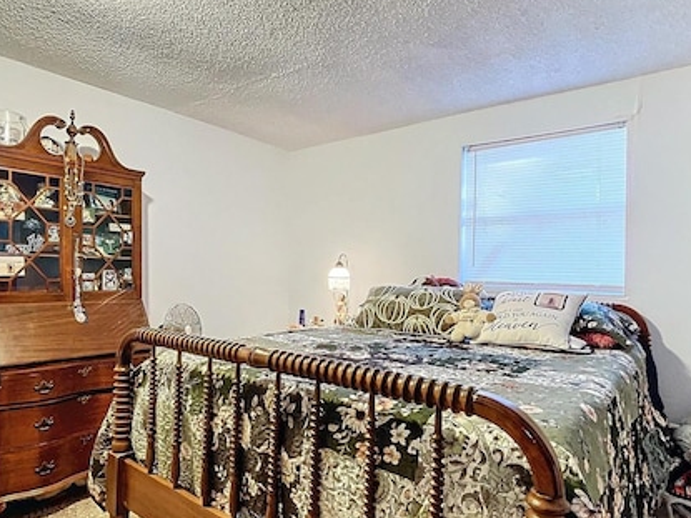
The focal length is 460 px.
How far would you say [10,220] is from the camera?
7.62 feet

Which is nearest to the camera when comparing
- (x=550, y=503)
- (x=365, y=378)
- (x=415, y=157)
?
(x=550, y=503)

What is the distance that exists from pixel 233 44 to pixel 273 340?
1.51 metres

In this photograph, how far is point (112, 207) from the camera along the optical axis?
2.79m

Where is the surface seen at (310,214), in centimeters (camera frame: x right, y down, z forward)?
(-33, -41, 418)

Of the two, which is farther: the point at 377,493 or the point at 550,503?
the point at 377,493

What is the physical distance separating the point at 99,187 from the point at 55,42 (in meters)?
0.79

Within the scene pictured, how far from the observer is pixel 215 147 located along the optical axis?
3677mm

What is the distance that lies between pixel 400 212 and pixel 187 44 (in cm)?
194

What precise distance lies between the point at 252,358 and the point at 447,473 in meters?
0.58

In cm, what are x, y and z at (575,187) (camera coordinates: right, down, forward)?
(144, -45, 296)

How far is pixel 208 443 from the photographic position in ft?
4.62

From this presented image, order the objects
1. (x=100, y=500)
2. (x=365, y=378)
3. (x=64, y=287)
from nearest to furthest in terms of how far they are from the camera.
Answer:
(x=365, y=378), (x=100, y=500), (x=64, y=287)

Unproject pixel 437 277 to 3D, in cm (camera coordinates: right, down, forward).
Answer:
(66, 14, 338)

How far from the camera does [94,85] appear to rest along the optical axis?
2.88 metres

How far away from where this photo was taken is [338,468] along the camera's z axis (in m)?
1.14

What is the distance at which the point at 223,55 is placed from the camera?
8.07ft

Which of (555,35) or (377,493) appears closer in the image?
(377,493)

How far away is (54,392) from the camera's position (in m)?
2.21

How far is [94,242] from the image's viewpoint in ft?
8.80

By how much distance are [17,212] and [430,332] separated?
229cm

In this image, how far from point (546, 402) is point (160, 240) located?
280 cm
